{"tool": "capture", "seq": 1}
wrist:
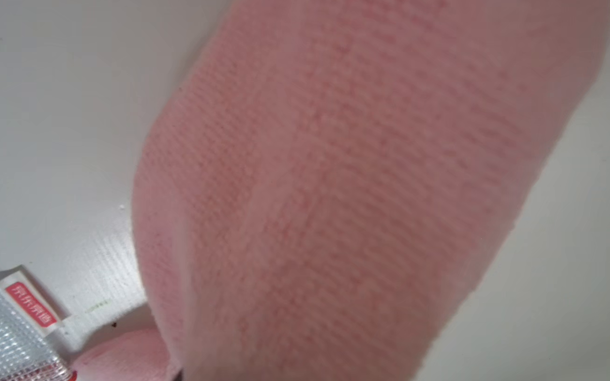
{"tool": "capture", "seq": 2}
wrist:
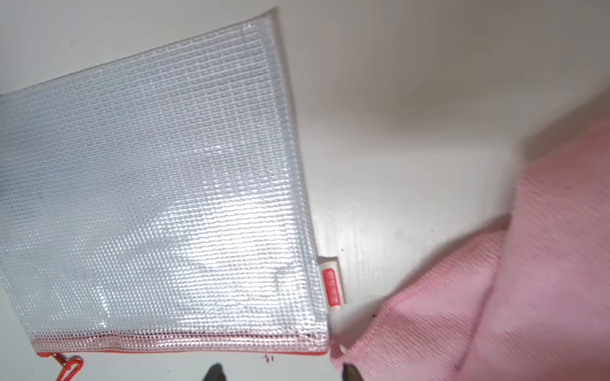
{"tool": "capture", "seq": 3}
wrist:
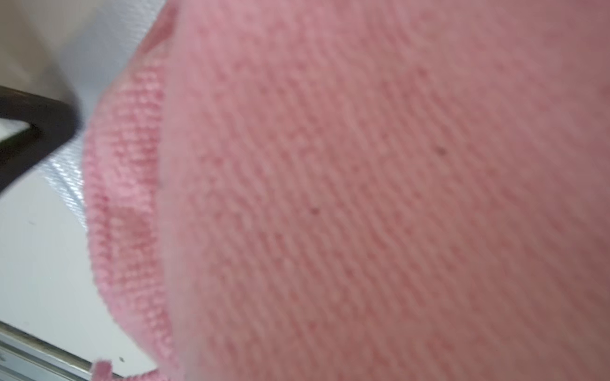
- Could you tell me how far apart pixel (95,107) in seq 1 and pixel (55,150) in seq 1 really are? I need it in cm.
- Looks like 2.2 cm.
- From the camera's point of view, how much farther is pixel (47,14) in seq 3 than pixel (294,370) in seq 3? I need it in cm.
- I'd say 6.3 cm.
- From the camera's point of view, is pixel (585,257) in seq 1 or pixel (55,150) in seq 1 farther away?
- Pixel (585,257) in seq 1 is the more distant one.
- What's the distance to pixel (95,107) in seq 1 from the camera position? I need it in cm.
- It's roughly 10.8 cm from the lens.
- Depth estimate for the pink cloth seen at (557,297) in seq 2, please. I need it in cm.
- 14.1 cm.
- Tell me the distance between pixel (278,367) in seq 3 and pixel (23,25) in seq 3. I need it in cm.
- Best guess: 16.3 cm.
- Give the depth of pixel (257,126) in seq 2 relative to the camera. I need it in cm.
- That's 15.3 cm.
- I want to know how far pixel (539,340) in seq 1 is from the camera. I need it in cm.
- Somewhere near 20.7 cm.
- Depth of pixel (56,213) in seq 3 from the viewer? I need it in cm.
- Roughly 16.1 cm from the viewpoint.
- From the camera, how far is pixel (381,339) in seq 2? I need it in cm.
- I'd say 17.4 cm.
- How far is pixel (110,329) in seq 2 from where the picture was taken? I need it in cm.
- Looks like 20.4 cm.
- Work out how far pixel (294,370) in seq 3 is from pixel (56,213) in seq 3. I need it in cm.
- Around 16.9 cm, point to point.
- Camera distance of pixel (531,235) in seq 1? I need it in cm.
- Approximately 17.7 cm.
